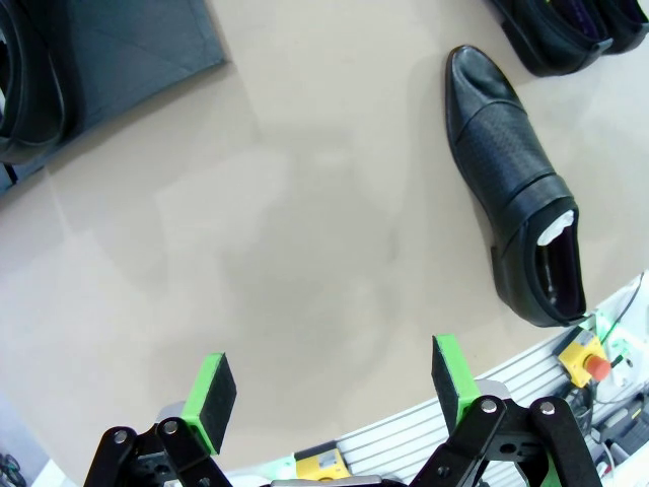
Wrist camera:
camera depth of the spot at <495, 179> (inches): 11.3
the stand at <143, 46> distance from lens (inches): 8.9
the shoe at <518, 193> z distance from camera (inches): 10.6
